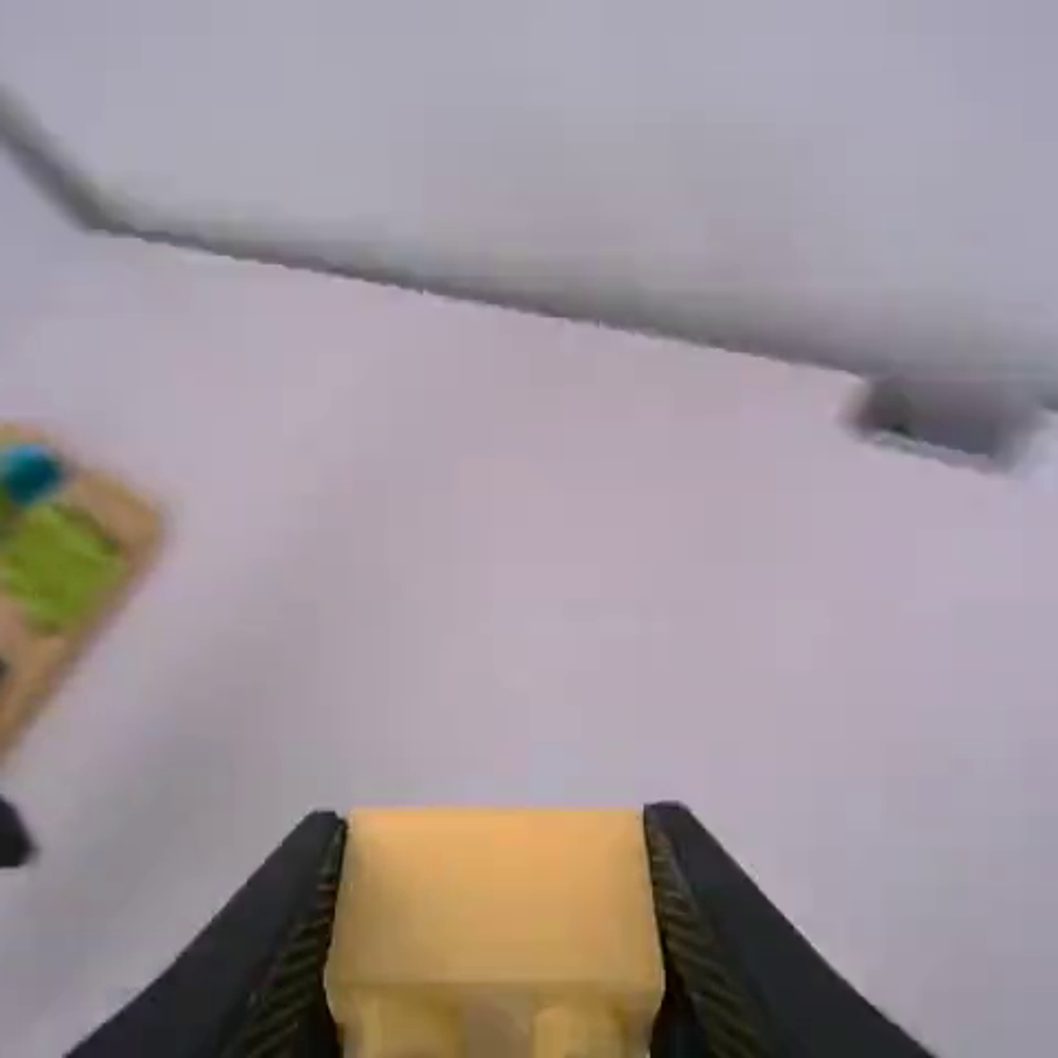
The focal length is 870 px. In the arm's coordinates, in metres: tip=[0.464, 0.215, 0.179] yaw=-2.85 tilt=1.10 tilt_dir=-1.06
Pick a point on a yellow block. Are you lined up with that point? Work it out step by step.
Yellow block: at (494, 904)
Where the gripper would land if it went straight down: (502, 856)
Gap right in the image ~ 0.002 m
Gap up in the image ~ -0.007 m
Image right, in the arm's axes = (cos(yaw), sin(yaw)) = (cos(-2.85), sin(-2.85)) = (-0.958, -0.287)
Image up, in the arm's axes = (-sin(yaw), cos(yaw)) = (0.287, -0.958)
Move = gap right * image right + gap up * image up = 0.002 * (-0.958, -0.287) + (-0.007) * (0.287, -0.958) = (-0.004, 0.006) m
Goal = tip + move = (0.464, 0.215) + (-0.004, 0.006) = (0.460, 0.221) m
Length of the move = sqrt((-0.004)**2 + 0.006**2) = 0.007 m
Lined up (within 0.02 m)? 0.007 < 0.02, so yes
